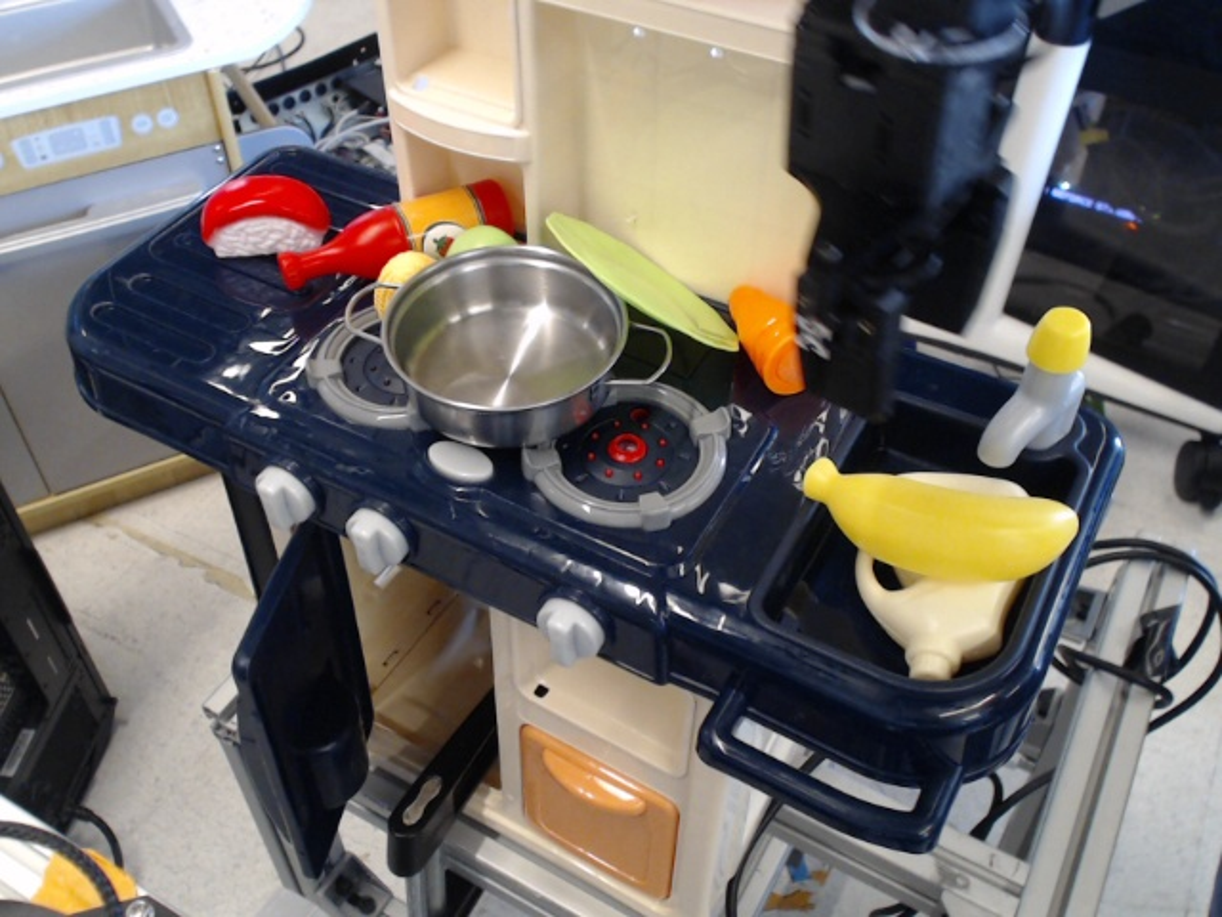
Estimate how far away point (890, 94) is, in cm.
29.7
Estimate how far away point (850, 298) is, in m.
0.31
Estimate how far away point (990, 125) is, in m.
0.34
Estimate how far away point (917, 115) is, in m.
0.30
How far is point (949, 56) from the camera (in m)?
0.28
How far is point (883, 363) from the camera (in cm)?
32.7
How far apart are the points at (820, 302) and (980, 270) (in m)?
0.09
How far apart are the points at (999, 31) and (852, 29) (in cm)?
3.5
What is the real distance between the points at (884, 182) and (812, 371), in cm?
6.1
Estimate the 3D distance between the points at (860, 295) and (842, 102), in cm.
5.1
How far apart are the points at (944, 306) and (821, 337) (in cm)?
8.6
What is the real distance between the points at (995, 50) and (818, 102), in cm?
5.0
